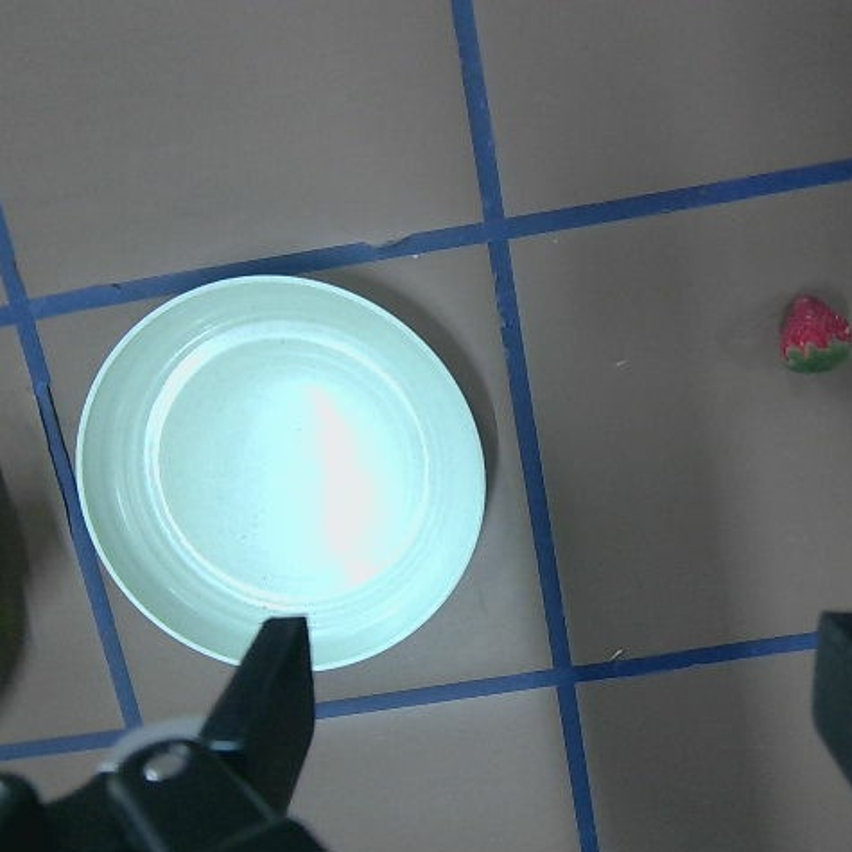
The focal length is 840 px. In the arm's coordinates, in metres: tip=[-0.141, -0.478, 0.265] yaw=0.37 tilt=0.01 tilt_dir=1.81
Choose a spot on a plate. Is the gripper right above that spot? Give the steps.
Plate: at (282, 456)
Spot straight below the gripper: (536, 401)
Error right in the image ~ -0.129 m
Error up in the image ~ -0.025 m
Image right, in the arm's axes = (cos(yaw), sin(yaw)) = (cos(0.37), sin(0.37)) = (0.932, 0.362)
Image up, in the arm's axes = (-sin(yaw), cos(yaw)) = (-0.362, 0.932)
Move = error right * image right + error up * image up = -0.129 * (0.932, 0.362) + (-0.025) * (-0.362, 0.932) = (-0.111, -0.070) m
Target = tip + move = (-0.141, -0.478) + (-0.111, -0.070) = (-0.252, -0.548) m
Length of the move = sqrt((-0.111)**2 + (-0.070)**2) = 0.131 m
Lined up (within 0.02 m)? 0.131 >= 0.02, so no
